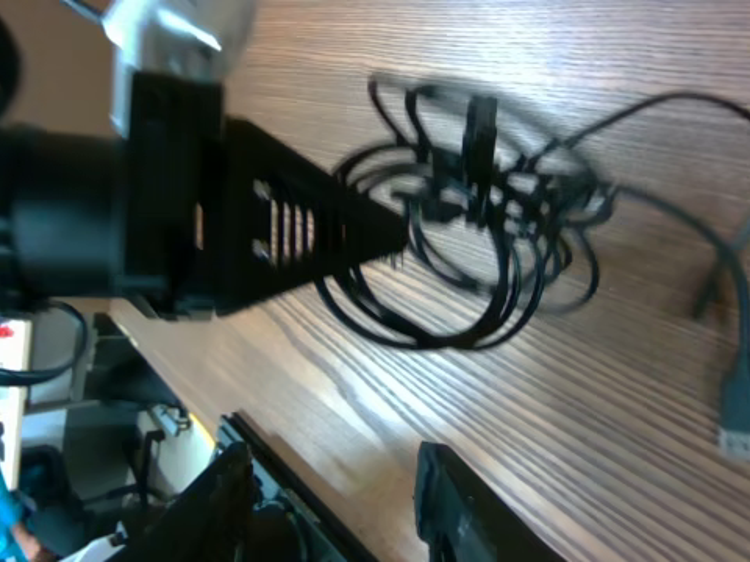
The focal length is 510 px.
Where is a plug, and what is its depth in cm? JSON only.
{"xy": [741, 414], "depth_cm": 22.7}
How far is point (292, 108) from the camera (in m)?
0.46
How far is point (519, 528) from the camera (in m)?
0.06
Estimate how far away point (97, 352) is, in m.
2.26
